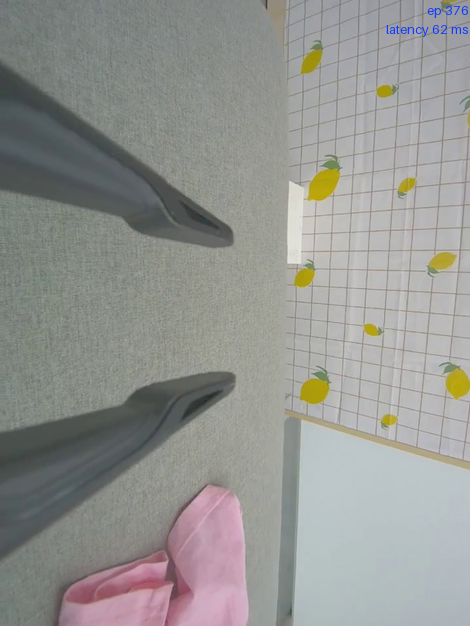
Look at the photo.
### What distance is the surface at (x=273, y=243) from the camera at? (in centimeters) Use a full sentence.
The estimated depth of the surface at (x=273, y=243) from the camera is 37.9cm.

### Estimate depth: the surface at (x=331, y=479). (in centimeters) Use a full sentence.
The range from the camera to the surface at (x=331, y=479) is 111.5cm.

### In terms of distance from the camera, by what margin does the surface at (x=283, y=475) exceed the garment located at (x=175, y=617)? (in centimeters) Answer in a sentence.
The distance from the camera to the surface at (x=283, y=475) minus the distance to the garment located at (x=175, y=617) comes out to 94.8cm.

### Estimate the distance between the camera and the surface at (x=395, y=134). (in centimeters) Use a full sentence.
Looking through the camera, the surface at (x=395, y=134) is about 70.7cm away.

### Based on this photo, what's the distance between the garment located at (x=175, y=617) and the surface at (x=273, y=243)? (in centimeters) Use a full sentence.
Going straight from the garment located at (x=175, y=617) to the surface at (x=273, y=243) covers 35.2cm.

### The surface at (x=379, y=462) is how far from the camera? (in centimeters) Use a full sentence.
In camera coordinates, the surface at (x=379, y=462) has a depth of 100.9cm.

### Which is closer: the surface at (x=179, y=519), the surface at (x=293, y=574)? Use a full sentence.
In the depth comparison of the surface at (x=179, y=519) and the surface at (x=293, y=574), the closer one is the surface at (x=179, y=519).

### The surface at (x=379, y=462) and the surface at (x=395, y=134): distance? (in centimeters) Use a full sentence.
The surface at (x=395, y=134) lies at a distance from the surface at (x=379, y=462) of about 93.6cm.

